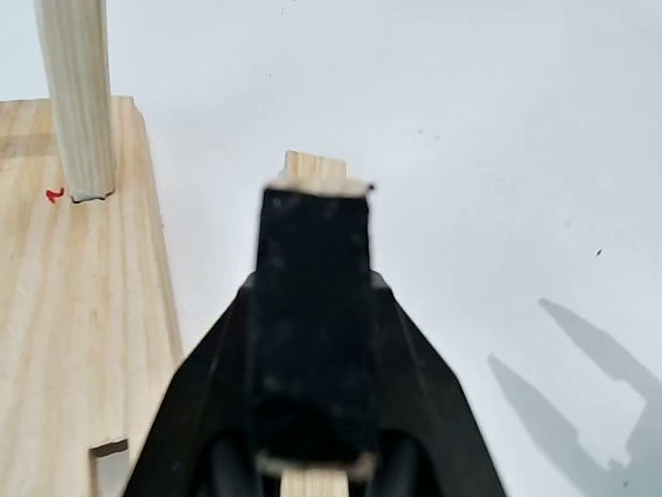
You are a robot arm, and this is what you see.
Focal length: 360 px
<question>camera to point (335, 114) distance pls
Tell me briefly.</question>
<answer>The estimated depth of point (335, 114) from the camera is 24.7 centimetres.</answer>
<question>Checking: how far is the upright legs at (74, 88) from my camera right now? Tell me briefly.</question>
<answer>The upright legs at (74, 88) appears at a camera distance of 11.6 centimetres.</answer>
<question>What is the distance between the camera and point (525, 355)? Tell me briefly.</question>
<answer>Along the camera's viewing axis, point (525, 355) is 19.4 centimetres out.</answer>
